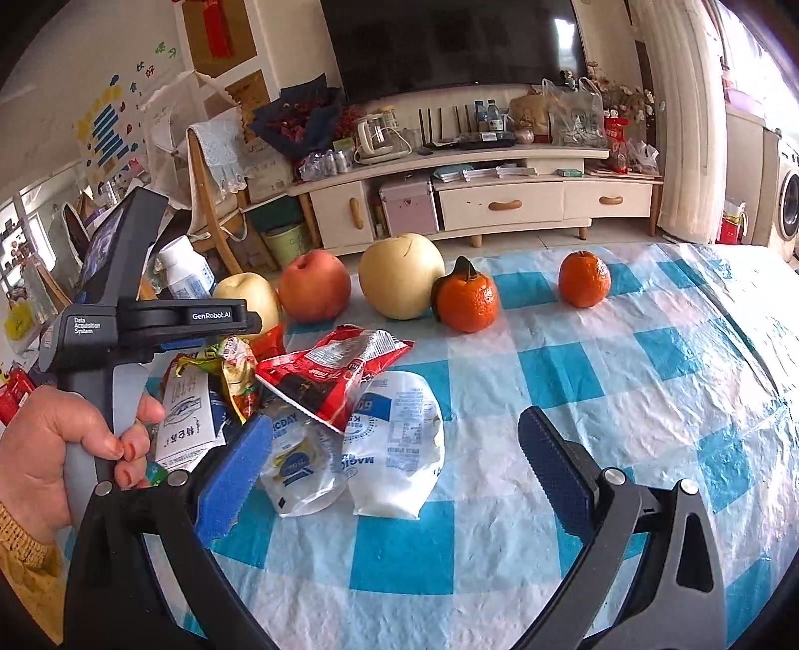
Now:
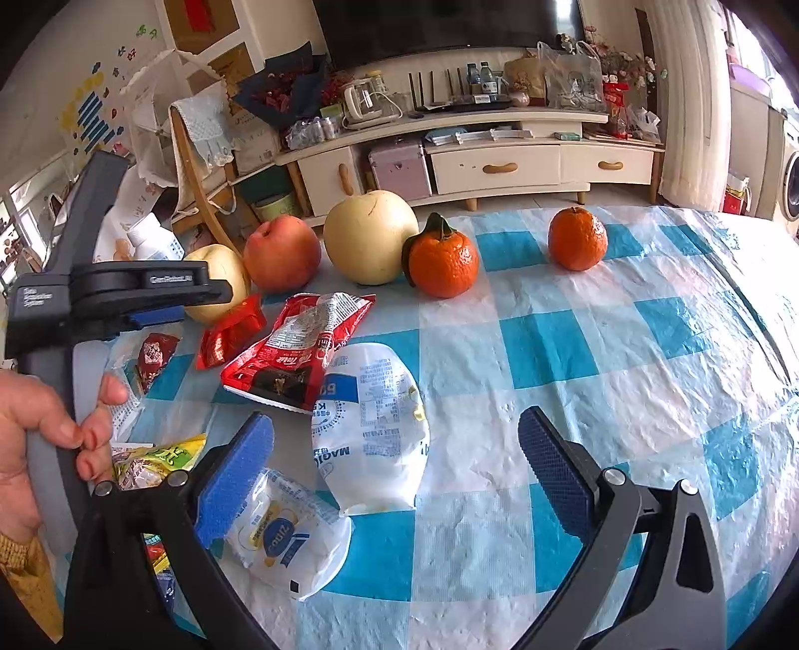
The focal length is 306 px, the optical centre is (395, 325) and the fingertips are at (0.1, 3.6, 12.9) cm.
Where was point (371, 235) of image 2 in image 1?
[405, 275]
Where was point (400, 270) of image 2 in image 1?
[428, 307]
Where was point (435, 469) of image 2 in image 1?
[469, 478]
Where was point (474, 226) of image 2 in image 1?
[490, 267]
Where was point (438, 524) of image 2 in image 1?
[475, 525]
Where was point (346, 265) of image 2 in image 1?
[379, 301]
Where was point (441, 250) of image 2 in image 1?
[468, 290]
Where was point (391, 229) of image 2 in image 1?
[423, 270]
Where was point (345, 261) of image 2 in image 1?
[378, 298]
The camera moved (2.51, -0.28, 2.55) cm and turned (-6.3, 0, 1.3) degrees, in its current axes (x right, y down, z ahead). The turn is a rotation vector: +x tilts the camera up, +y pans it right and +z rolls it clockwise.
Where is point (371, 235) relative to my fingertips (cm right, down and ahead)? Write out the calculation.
In image 1: (405, 275)
Lens distortion: small
Corrected for the turn = (405, 275) rotated by (6.3, 0, -1.3) degrees = (404, 239)
Shift in x = 404 − 371 = 33 px
Pixels from centre = 404 − 395 = 9 px
Depth = (focal length × move right − pixels from centre × move ahead) ÷ shift = (306 × 2.51 − 9 × 2.55) ÷ 33 = (768.06 − 22.95) ÷ 33 = 745.11 ÷ 33 = 22.6 cm
Right of the camera ≈ -1.8 cm
Down from the camera ≈ -6.9 cm
From the fingertips = (right, down, depth) − fingertips = (-1.8, -6.9, 22.6) − (0.1, 3.6, 12.9) = (-1.9, -10.5, 9.7) cm
Would the fingertips close on that exact spot? no
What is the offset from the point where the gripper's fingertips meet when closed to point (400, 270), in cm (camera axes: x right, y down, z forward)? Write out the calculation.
In image 1: (428, 307)
Lens distortion: small
Corrected for the turn = (428, 307) rotated by (6.3, 0, -1.3) degrees = (428, 272)
Shift in x = 428 − 400 = 28 px
Pixels from centre = 428 − 395 = 33 px
Depth = (focal length × move right − pixels from centre × move ahead) ÷ shift = (306 × 2.51 − 33 × 2.55) ÷ 28 = (768.06 − 84.15) ÷ 28 = 683.91 ÷ 28 = 24.4 cm
Right of the camera = (x − centre x) × depth ÷ focal length = (400 − 395) × 24.4 ÷ 306 = 0.4 cm
Down from the camera = (y − centre y) × depth ÷ focal length = (270 − 325) × 24.4 ÷ 306 = -4.4 cm
From the fingertips = (right, down, depth) − fingertips = (0.4, -4.4, 24.4) − (0.1, 3.6, 12.9) = (0.3, -8.0, 11.5) cm
Would the fingertips close on that exact spot? no
